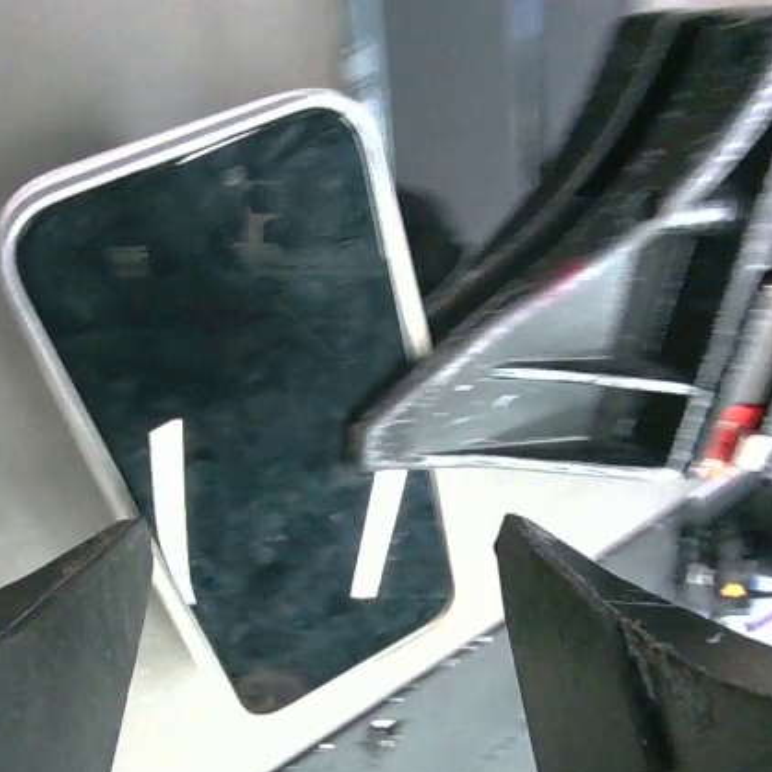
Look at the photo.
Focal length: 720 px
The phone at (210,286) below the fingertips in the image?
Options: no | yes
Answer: no
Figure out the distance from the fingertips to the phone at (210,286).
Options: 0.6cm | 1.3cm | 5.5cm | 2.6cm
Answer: 5.5cm
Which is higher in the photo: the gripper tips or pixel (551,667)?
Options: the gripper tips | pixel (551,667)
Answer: the gripper tips
